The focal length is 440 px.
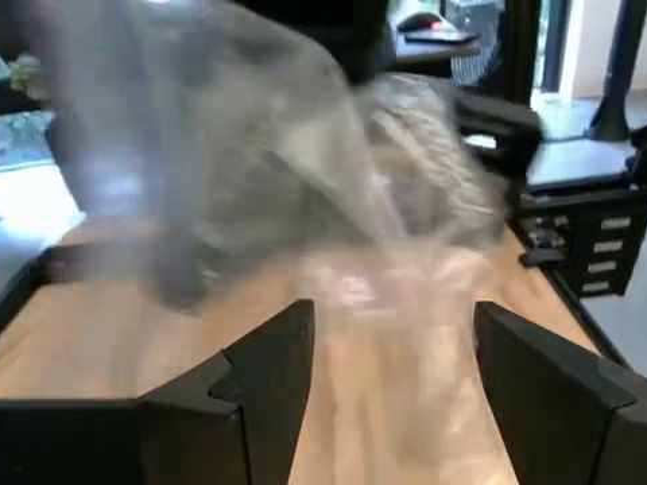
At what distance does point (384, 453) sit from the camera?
38.2cm

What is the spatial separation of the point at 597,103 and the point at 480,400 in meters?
3.337

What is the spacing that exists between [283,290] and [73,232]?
45.5 centimetres

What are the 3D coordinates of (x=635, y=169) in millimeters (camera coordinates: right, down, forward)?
(489, -115, 645)

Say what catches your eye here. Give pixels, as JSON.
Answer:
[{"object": "bag", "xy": [325, 202]}]

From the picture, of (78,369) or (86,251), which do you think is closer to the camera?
(78,369)

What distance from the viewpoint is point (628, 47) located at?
240.5cm

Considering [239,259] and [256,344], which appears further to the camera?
[239,259]

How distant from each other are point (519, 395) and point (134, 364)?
53.7cm

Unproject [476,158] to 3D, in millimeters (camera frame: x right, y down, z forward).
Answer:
(53, -29, 148)

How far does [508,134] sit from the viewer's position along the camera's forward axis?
0.451 ft

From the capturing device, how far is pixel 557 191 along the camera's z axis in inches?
26.35

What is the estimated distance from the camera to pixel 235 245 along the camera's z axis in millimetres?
121

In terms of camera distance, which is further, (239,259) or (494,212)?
(494,212)

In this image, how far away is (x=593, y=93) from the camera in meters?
2.965

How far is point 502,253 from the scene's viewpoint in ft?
1.937

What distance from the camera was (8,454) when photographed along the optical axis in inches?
1.46

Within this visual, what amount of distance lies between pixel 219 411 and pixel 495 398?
61mm
